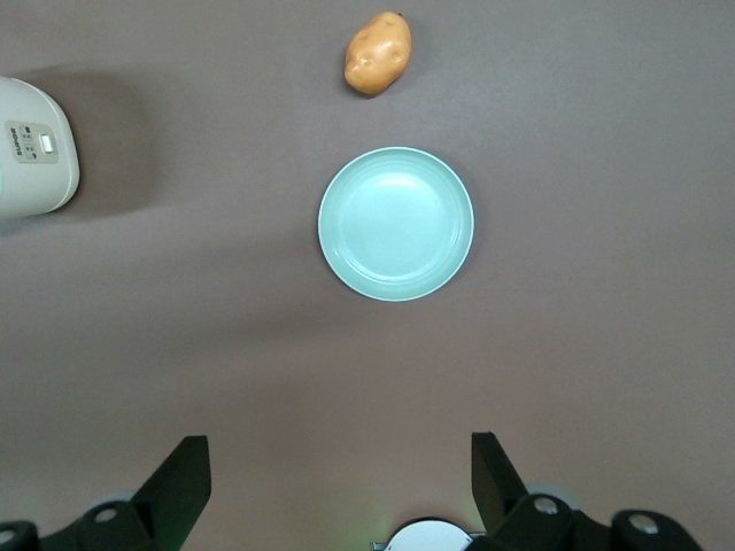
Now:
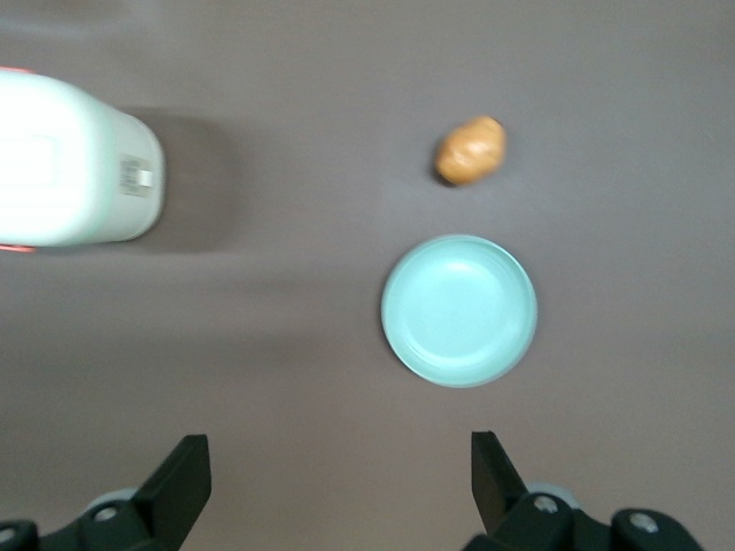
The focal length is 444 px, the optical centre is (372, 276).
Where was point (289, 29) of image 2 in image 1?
out of view
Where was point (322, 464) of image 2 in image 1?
[294, 394]
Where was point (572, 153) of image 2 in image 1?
[490, 36]
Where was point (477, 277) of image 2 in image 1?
[410, 188]
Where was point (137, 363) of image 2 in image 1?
[100, 328]
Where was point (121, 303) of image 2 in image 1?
[70, 274]
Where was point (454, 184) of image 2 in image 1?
[368, 93]
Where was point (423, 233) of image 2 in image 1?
[347, 152]
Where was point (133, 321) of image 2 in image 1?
[86, 289]
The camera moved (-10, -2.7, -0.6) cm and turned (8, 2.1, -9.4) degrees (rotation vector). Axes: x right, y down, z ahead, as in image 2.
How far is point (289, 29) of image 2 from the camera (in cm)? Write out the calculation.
In image 1: out of view, so can't triangulate
Depth by eye ~ 56.0 cm
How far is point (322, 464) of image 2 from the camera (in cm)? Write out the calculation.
In image 1: (294, 394)
Lens distortion: small
Corrected for the turn = (294, 394) rotated by (-8, -2.1, 9.4) degrees = (249, 448)
Parallax in x = 249 - 322 = -73 px
Pixels from centre = 249 - 372 = -123 px
Depth = (focal length * move right - pixels from centre * move ahead) / parallax = (444 * (-10) - (-123) * (-0.6)) / (-73) = (-4440 - 73.8) / (-73) = -4513.8 / (-73) = 61.8 cm
